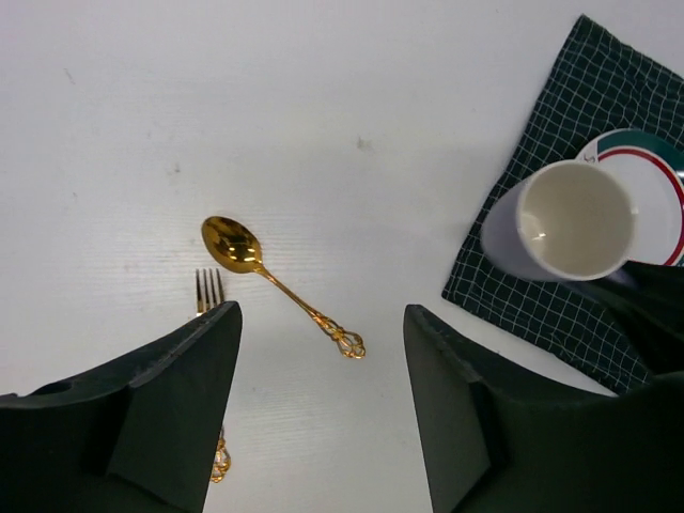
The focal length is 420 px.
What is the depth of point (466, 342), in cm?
10.4
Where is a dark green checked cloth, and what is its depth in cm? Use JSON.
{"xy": [577, 118], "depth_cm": 49.3}
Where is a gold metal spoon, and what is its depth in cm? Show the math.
Position in the image: (273, 280)
Endpoints: (204, 222), (364, 355)
Size in pixels = √((364 − 204)² + (355 − 222)²) = 208 px
Real size ≈ 20.5 cm
Distance = focal length × real size ÷ size in pixels = 420 × 20.5 ÷ 208 = 41.4 cm
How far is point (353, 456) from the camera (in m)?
0.419
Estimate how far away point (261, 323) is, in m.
0.413
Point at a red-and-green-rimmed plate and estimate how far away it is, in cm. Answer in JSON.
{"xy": [657, 203], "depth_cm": 50.4}
